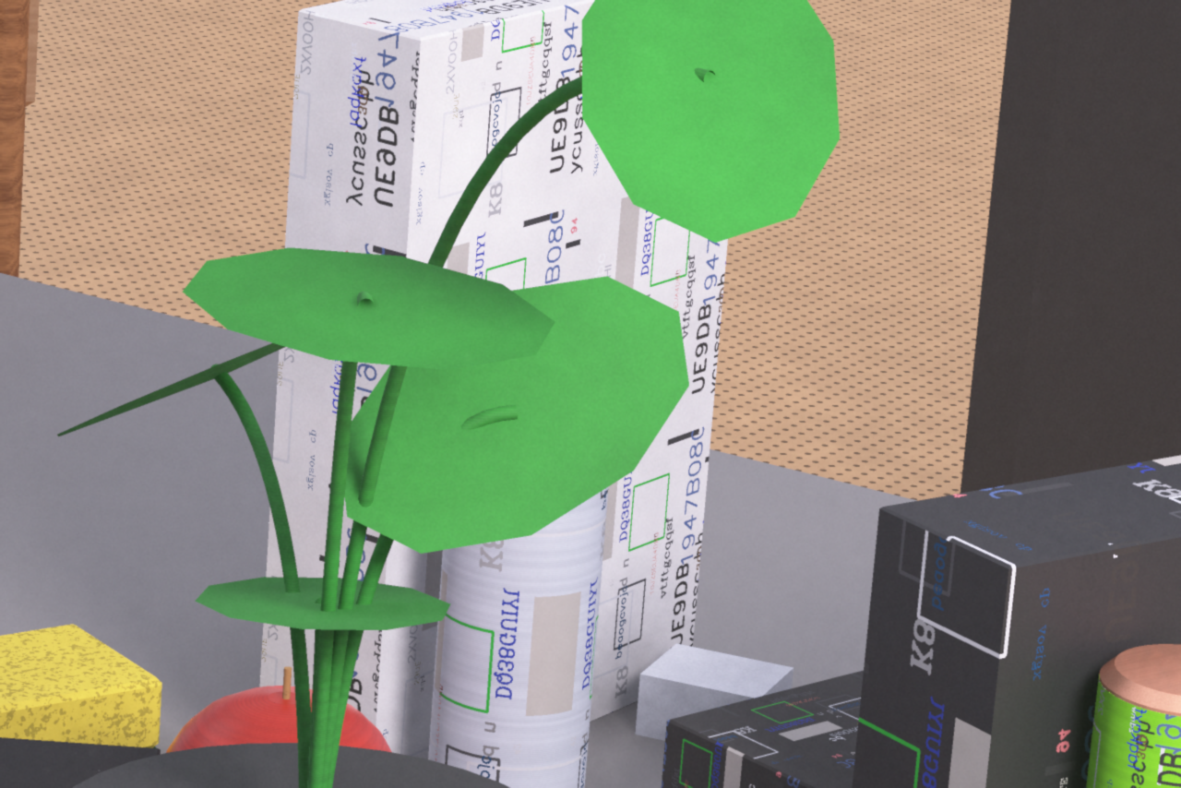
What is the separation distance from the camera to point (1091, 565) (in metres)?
1.396

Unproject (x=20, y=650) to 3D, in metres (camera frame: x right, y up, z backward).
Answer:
(-0.198, -0.089, -1.625)

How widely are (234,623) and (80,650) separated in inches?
5.40

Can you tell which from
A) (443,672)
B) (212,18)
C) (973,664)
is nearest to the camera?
(973,664)

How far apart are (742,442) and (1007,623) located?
2.857 meters

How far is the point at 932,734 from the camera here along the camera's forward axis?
141.3 centimetres

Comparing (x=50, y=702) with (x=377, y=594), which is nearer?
(x=377, y=594)

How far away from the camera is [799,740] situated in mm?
1528

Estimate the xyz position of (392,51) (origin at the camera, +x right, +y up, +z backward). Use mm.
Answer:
(-64, 111, -1515)

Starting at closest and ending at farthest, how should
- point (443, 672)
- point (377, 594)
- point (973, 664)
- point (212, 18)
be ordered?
1. point (377, 594)
2. point (973, 664)
3. point (443, 672)
4. point (212, 18)

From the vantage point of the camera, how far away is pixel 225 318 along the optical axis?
110.8 cm

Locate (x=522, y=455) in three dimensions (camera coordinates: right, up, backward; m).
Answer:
(-0.018, -0.016, -1.209)

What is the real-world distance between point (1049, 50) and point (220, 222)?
1574mm

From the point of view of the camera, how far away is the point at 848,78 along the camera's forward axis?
18.556ft

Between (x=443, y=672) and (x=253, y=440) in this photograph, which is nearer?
(x=253, y=440)

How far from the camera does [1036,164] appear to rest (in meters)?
3.445

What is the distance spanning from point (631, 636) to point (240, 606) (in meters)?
0.495

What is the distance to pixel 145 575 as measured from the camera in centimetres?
180.3

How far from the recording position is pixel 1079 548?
4.580 ft

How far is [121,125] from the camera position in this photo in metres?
5.173

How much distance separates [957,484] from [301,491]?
2.626 metres

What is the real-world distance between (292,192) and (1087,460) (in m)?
2.142
